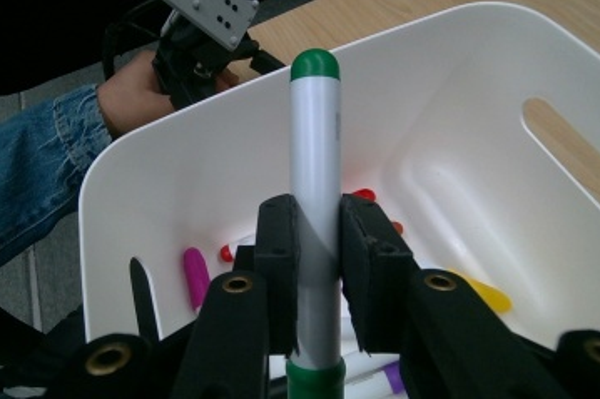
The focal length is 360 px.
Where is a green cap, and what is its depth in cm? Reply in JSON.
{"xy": [316, 62], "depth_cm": 9.9}
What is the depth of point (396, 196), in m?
0.30
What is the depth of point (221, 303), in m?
0.06
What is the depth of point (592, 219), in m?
0.20
